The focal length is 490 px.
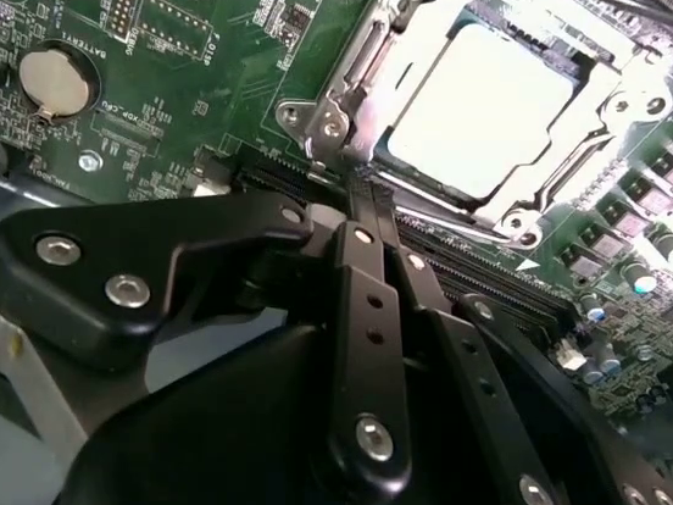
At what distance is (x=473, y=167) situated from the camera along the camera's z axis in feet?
0.490

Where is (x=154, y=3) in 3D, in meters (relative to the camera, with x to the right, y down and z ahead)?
(-0.050, -0.069, 0.129)

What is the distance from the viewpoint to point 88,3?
129 millimetres

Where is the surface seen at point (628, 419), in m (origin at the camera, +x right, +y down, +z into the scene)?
(0.139, 0.079, 0.234)

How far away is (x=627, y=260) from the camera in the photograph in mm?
179

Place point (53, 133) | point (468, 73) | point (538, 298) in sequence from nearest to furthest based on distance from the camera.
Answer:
point (468, 73), point (53, 133), point (538, 298)

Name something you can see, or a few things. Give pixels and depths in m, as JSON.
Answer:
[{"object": "socket", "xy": [344, 104], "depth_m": 0.140}, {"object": "cpu", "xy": [477, 111], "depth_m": 0.138}, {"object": "motherboard", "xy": [178, 54], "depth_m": 0.137}]

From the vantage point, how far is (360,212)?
13.2cm

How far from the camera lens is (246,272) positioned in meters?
0.106

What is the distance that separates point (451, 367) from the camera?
8.6cm

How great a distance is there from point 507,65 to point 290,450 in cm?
11.4

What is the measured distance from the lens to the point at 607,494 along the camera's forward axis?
7.8cm

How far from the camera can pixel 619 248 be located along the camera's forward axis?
0.552ft

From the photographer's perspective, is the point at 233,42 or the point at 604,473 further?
the point at 233,42

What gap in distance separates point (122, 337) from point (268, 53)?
3.91 inches

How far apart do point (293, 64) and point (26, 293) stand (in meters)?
0.099

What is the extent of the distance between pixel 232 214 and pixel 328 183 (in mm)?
63

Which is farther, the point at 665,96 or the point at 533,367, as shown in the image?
the point at 665,96
